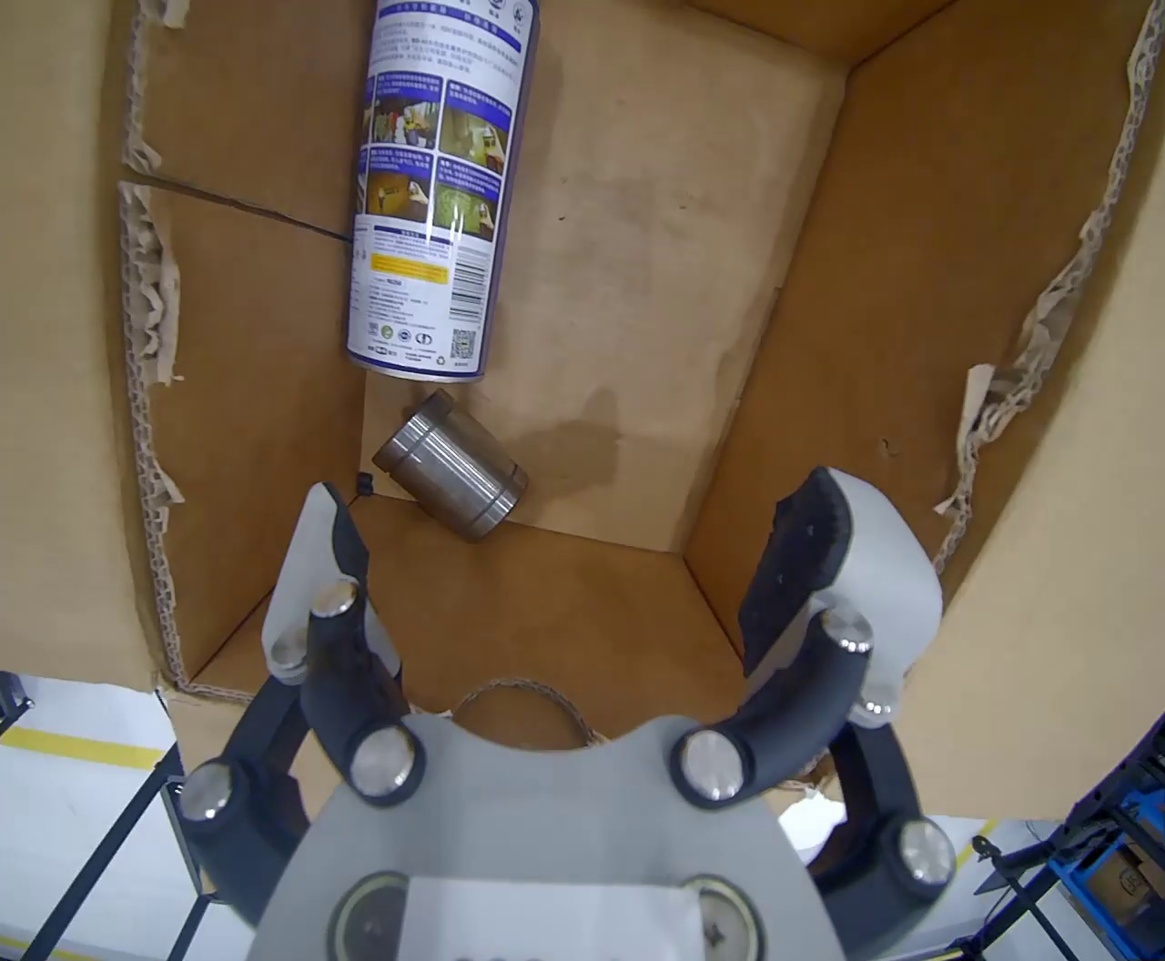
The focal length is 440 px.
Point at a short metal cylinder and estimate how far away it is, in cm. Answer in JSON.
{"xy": [452, 478], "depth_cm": 21.7}
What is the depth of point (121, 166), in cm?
8.2
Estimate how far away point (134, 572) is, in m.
0.11
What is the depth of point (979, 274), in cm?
12.4
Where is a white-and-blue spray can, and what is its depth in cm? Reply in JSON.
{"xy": [428, 200], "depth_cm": 16.0}
